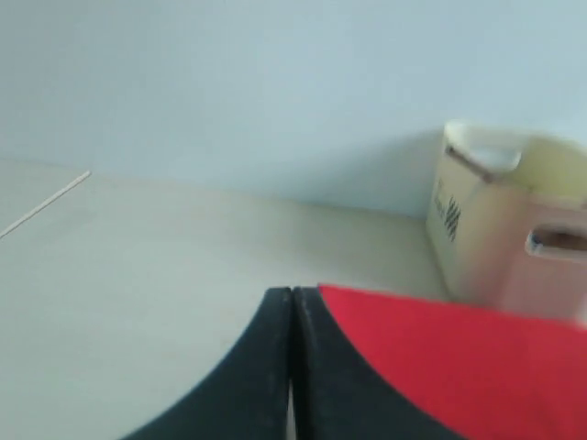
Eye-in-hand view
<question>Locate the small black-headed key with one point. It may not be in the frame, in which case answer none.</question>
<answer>none</answer>
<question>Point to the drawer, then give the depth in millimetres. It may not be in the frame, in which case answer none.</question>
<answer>none</answer>
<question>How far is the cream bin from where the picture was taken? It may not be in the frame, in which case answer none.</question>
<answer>About 446 mm</answer>
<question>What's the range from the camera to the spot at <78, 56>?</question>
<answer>About 625 mm</answer>
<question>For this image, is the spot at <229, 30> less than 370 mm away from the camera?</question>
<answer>No</answer>
